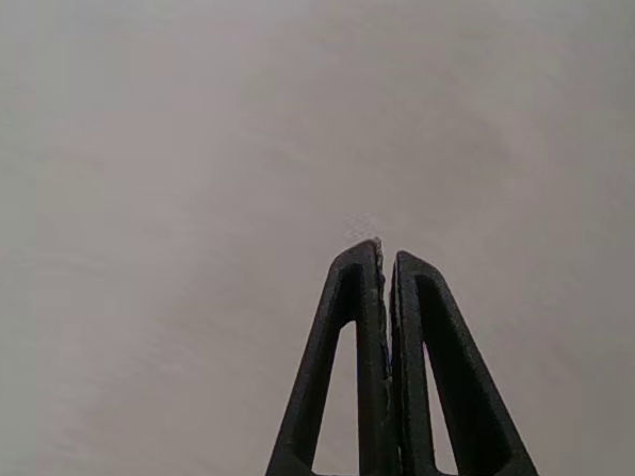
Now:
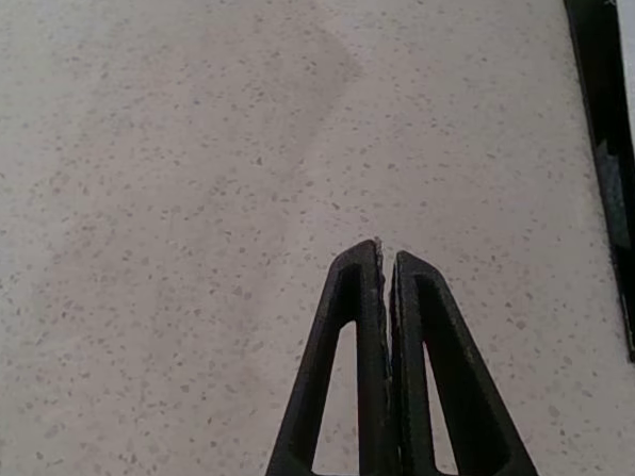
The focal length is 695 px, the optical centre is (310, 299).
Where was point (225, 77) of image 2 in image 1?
[389, 141]
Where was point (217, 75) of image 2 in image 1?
[383, 137]
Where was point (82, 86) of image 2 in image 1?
[258, 121]
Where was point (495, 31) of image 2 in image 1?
out of view
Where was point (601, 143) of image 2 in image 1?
out of view
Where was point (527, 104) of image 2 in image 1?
out of view
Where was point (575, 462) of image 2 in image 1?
out of view
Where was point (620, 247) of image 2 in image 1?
out of view
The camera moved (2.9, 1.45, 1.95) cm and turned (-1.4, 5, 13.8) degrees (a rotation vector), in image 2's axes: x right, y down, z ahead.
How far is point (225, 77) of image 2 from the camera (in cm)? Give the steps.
In image 1: (389, 141)
Lens distortion: small
With the camera's turn undone = (389, 141) rotated by (1.4, -5, -13.8) degrees = (287, 117)
Shift in x = 287 − 225 = 62 px
Pixels from centre = 287 − 310 = -23 px
Depth = (focal length × move right − pixels from centre × move ahead) / shift = (695 × 2.9 − (-23) × 1.95) / 62 = (2015.5 − (-44.85)) / 62 = 2060.35 / 62 = 33.2 cm
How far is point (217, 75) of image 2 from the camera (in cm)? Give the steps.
In image 1: (383, 137)
Lens distortion: small
With the camera's turn undone = (383, 137) rotated by (1.4, -5, -13.8) degrees = (280, 114)
Shift in x = 280 − 217 = 63 px
Pixels from centre = 280 − 310 = -30 px
Depth = (focal length × move right − pixels from centre × move ahead) / shift = (695 × 2.9 − (-30) × 1.95) / 63 = (2015.5 − (-58.5)) / 63 = 2074 / 63 = 32.9 cm
